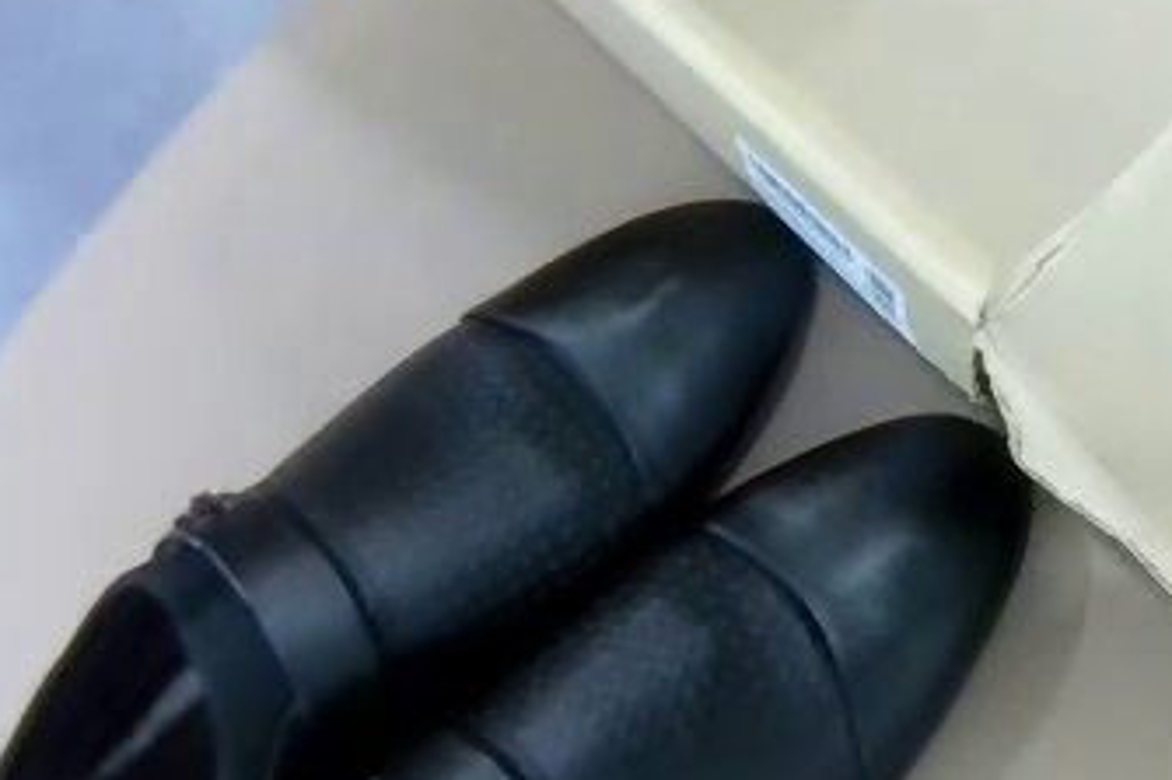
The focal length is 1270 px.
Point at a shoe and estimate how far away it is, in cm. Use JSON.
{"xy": [334, 606], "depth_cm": 27.6}
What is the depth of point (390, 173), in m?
0.386
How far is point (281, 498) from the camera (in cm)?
29.4
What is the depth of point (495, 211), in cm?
37.6
